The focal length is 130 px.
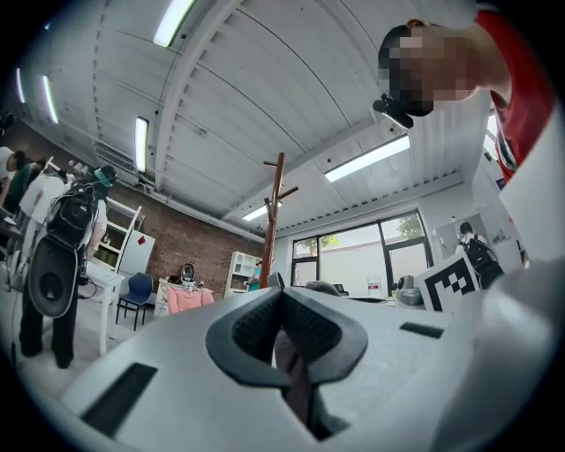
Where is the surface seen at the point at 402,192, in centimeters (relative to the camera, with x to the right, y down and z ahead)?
(267.7, -73.1, 234.7)

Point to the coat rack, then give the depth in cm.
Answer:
(274, 212), 51.0 cm

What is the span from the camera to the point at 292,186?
2.620 meters

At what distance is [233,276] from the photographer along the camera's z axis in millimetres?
3631

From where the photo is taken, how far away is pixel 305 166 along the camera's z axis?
76.78 inches

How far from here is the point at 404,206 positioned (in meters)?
2.321

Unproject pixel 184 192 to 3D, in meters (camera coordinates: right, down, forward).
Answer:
(-2.484, -0.811, 2.912)

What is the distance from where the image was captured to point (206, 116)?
1.373 m

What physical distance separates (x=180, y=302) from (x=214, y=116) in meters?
2.403

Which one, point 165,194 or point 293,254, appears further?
point 293,254

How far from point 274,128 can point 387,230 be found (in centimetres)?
313.1

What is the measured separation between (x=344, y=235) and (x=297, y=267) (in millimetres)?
1699

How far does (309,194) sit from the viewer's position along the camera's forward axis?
9.194 feet

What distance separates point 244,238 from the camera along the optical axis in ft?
14.510

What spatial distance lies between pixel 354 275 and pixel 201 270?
392.9 centimetres

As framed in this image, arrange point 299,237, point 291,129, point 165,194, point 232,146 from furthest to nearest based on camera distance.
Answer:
point 299,237, point 165,194, point 232,146, point 291,129

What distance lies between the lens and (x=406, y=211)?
2417 millimetres
